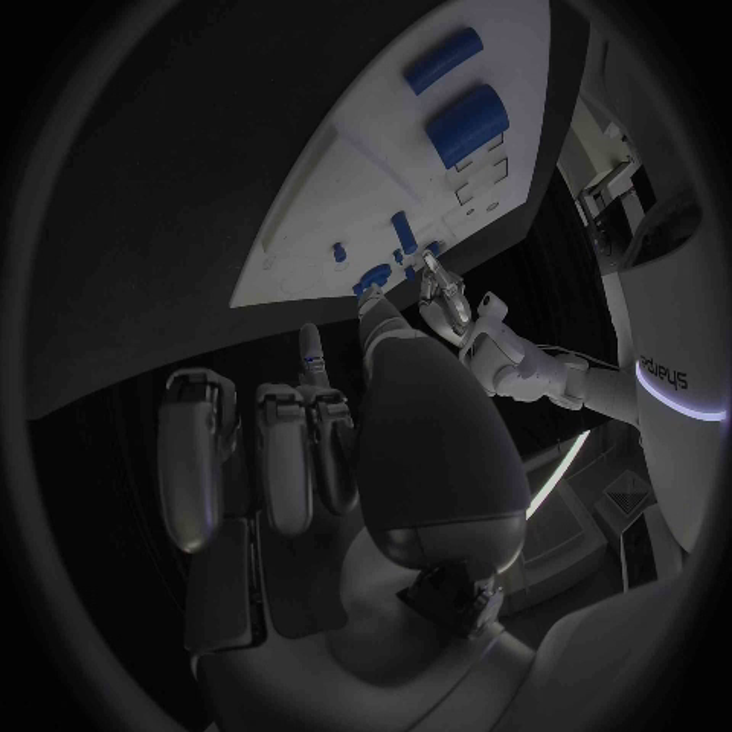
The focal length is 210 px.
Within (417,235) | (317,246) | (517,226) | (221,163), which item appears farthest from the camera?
(517,226)

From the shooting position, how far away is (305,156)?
0.11 metres

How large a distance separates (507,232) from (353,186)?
0.53 m

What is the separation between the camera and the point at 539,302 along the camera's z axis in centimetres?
104.5

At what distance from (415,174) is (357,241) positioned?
0.09m

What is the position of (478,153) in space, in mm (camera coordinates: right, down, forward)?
(111, -162, 136)

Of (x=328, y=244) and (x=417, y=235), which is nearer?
(x=328, y=244)

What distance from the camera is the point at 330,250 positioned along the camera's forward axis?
0.21 metres

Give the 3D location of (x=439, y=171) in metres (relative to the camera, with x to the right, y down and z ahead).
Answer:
(0.083, -0.163, 0.170)

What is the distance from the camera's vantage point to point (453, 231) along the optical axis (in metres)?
0.31

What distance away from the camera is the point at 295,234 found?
6.39 inches

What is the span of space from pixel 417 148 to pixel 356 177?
0.206 feet

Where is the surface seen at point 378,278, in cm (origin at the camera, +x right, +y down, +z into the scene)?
(3.2, -12.5, 35.6)

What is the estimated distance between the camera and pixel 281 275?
23.6 cm

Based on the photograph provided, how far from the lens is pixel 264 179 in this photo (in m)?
0.12

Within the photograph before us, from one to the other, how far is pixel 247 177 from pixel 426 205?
0.20 metres

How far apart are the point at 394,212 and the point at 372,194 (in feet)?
0.15

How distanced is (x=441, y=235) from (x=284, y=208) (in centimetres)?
28.1

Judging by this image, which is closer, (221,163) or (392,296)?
(221,163)

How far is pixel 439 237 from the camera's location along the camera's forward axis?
1.044 feet

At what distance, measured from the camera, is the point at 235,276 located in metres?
0.20

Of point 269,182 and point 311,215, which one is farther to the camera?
point 311,215

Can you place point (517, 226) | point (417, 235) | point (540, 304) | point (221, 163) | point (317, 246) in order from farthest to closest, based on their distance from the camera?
point (540, 304) → point (517, 226) → point (417, 235) → point (317, 246) → point (221, 163)
